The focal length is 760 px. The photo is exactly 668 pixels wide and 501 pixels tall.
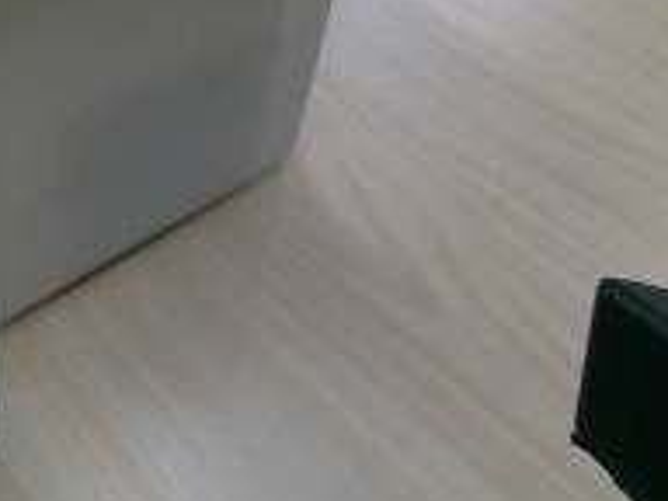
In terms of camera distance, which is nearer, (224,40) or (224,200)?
(224,40)

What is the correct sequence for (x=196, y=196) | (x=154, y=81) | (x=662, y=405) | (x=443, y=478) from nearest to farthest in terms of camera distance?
1. (x=662, y=405)
2. (x=154, y=81)
3. (x=443, y=478)
4. (x=196, y=196)

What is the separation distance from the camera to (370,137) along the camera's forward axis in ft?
0.930

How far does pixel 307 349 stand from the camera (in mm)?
225

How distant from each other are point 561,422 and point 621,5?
0.215 meters

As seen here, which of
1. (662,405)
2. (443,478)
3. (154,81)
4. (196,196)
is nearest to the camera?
(662,405)

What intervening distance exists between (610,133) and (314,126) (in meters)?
0.112

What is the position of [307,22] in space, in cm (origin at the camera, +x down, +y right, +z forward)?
(-6.3, -0.8, 21.3)

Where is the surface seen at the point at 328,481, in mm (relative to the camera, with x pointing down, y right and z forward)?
(62, -2, 202)

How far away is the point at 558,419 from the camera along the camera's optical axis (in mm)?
226

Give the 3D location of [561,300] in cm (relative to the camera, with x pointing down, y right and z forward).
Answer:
(1.6, 7.1, 25.2)

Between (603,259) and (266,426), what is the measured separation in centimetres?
13.0

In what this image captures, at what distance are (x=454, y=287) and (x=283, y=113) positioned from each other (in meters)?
0.077

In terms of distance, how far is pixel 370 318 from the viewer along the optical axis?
0.772 feet

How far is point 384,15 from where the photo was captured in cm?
32.9

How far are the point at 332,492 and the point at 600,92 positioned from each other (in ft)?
0.662

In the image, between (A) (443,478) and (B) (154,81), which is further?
(A) (443,478)

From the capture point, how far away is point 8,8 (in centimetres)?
13.4

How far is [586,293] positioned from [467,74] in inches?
4.15

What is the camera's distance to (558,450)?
0.220 metres

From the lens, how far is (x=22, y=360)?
206mm

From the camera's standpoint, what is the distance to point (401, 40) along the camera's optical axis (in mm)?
321
